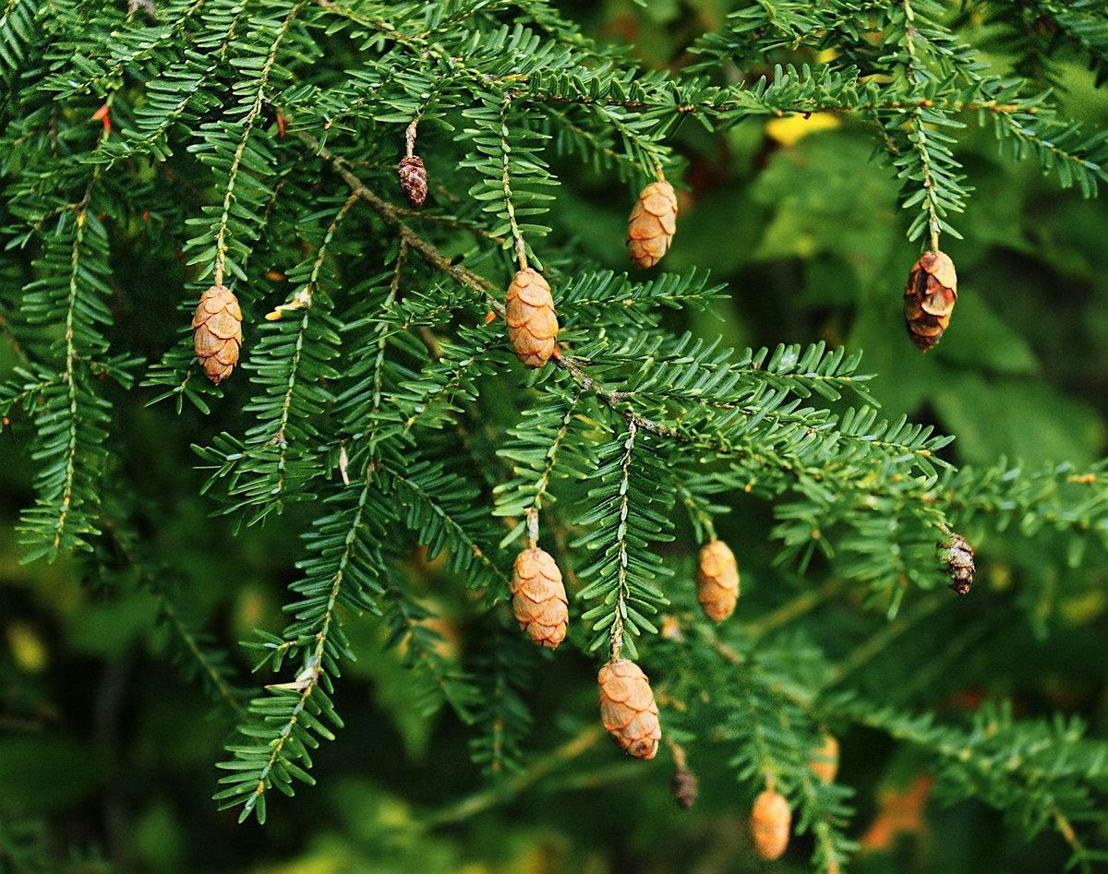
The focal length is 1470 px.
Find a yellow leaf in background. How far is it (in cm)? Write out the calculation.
Location: (799, 126)
Edges: (766, 133), (837, 119)
Span in the image = √((837 - 766)² + (133 - 119)²) = 72 px
Physical span ≈ 2.2 cm
Depth = focal length × physical span / span in the image = 1470 × 2.2 / 72 = 44.9 cm
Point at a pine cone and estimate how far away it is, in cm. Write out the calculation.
Location: (930, 298)
Edges: (921, 352), (937, 252)
Span in the image = √((937 - 921)² + (352 - 252)²) = 101 px
Physical span ≈ 1.9 cm
Depth = focal length × physical span / span in the image = 1470 × 1.9 / 101 = 27.7 cm
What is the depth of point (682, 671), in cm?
33.6
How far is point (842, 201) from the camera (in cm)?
42.6
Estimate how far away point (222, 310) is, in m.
0.27
